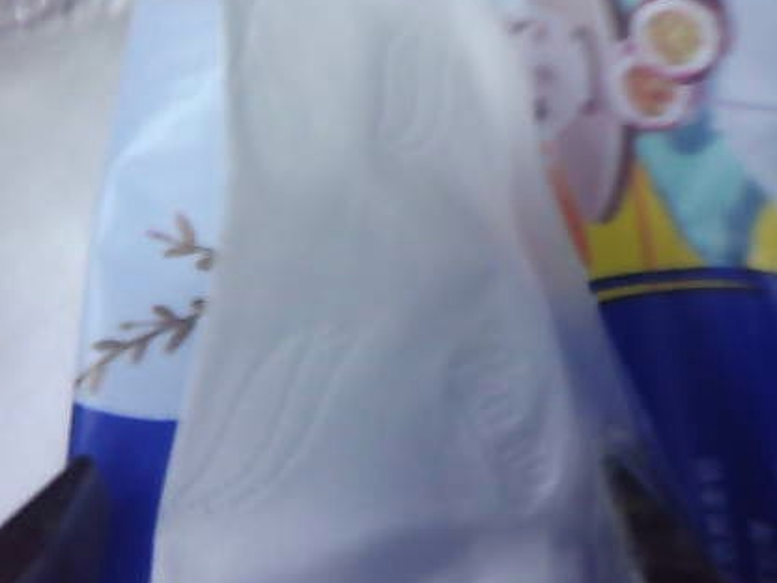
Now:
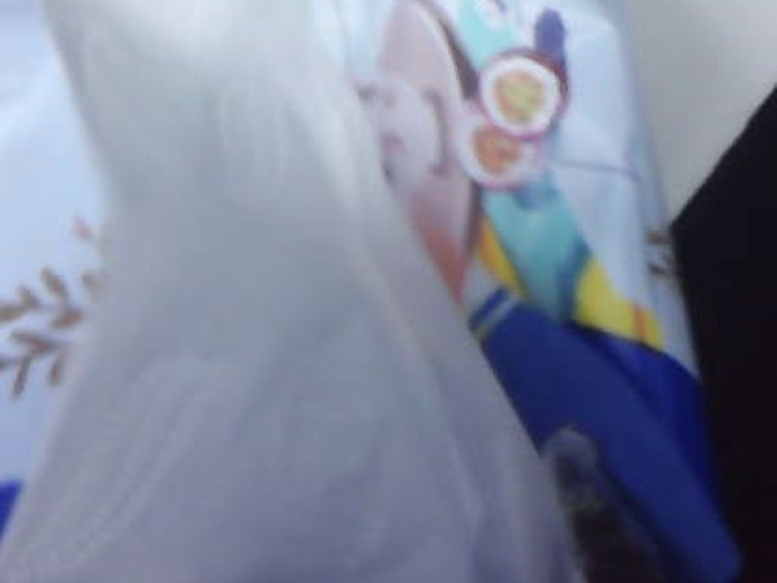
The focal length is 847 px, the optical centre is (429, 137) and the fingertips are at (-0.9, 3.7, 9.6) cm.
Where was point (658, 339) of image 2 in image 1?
out of view
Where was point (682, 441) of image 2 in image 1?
out of view
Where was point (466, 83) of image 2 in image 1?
[616, 22]
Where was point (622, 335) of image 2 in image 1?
out of view
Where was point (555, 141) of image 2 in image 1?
[717, 81]
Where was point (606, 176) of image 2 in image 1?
out of view
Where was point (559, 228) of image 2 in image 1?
[726, 171]
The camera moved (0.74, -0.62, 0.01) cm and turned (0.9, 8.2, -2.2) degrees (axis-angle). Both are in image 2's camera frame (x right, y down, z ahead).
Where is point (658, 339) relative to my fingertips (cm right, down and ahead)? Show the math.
In image 1: out of view, so can't triangulate
Depth ≈ 10.3 cm
Right of the camera = (x − centre x) × depth / focal length = (658 − 429) × 10.3 / 847 = 2.8 cm
Down from the camera = (y − centre y) × depth / focal length = (339 − 137) × 10.3 / 847 = 2.5 cm
Offset = (right, down, depth) − fingertips = (2.8, 2.5, 10.3) − (-0.9, 3.7, 9.6) = (3.7, -1.2, 0.7) cm
Between the fingers? maybe
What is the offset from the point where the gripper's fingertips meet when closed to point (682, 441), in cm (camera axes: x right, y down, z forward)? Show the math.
In image 1: out of view, so can't triangulate
Depth ≈ 9.8 cm
Right of the camera = (x − centre x) × depth / focal length = (682 − 429) × 9.8 / 847 = 2.9 cm
Down from the camera = (y − centre y) × depth / focal length = (441 − 137) × 9.8 / 847 = 3.5 cm
Offset = (right, down, depth) − fingertips = (2.9, 3.5, 9.8) − (-0.9, 3.7, 9.6) = (3.8, -0.2, 0.2) cm
Between the fingers? maybe
